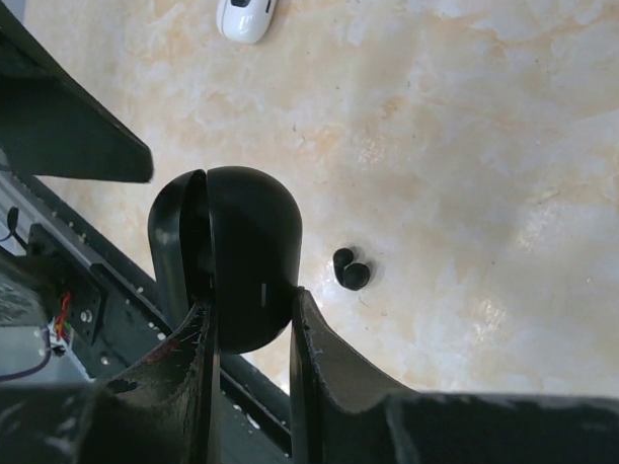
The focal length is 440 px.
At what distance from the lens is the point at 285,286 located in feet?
0.407

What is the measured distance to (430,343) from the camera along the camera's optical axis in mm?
254

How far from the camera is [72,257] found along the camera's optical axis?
490 millimetres

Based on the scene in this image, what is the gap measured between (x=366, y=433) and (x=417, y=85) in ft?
0.805

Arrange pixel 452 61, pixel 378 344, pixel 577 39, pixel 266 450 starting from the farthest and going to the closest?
1. pixel 266 450
2. pixel 378 344
3. pixel 452 61
4. pixel 577 39

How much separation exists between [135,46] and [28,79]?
1.054ft

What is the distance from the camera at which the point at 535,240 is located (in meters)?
0.223

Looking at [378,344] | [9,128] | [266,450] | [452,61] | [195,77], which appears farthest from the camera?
[195,77]

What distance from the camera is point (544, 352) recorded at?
0.725 feet

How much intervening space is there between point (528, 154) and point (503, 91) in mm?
35

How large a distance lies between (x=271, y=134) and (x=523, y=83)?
0.164 metres

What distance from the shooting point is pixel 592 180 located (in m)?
0.209

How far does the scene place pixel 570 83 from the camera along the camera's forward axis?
21.3 cm

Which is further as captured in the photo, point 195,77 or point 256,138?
point 195,77

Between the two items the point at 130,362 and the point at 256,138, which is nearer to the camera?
the point at 256,138

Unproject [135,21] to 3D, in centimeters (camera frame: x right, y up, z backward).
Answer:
(-17.1, 20.7, -41.7)

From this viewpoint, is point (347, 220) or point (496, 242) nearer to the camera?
point (496, 242)

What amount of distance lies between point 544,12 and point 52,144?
0.227 m

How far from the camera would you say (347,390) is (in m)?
0.070

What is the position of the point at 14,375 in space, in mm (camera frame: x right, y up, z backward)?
(-433, -210, -601)

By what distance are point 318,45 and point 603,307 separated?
220 millimetres

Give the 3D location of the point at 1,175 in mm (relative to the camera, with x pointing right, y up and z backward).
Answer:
(-475, 87, -633)

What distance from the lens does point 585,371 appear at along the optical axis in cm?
21.2
